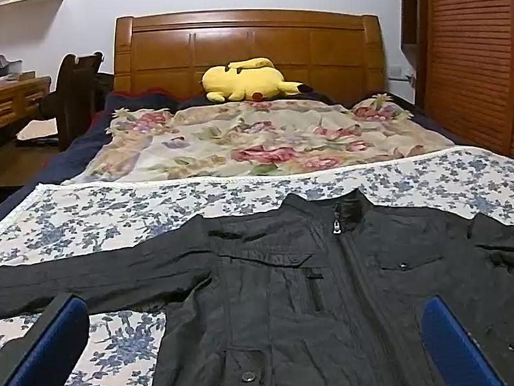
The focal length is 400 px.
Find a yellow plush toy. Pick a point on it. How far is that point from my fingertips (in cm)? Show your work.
Where the fingertips would meet: pixel (253, 294), depth ≈ 13.1 cm
Yellow plush toy: pixel (255, 79), depth ≈ 181.5 cm
Ahead = object depth - fingertip depth = 181.5 - 13.1 = 168.4 cm
Right of the fingertips ≈ 0.4 cm
Down from the fingertips ≈ -53.8 cm
Distance = sqrt(ahead^2 + right^2 + down^2) = sqrt(168.4^2 + 0.4^2 + (-53.8)^2) = 176.8 cm
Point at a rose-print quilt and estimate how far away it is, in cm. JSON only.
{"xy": [283, 135], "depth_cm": 144.7}
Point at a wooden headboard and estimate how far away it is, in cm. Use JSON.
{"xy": [334, 53], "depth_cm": 198.8}
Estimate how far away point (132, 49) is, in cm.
191.3
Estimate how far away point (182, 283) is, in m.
0.516
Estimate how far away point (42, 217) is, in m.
0.761
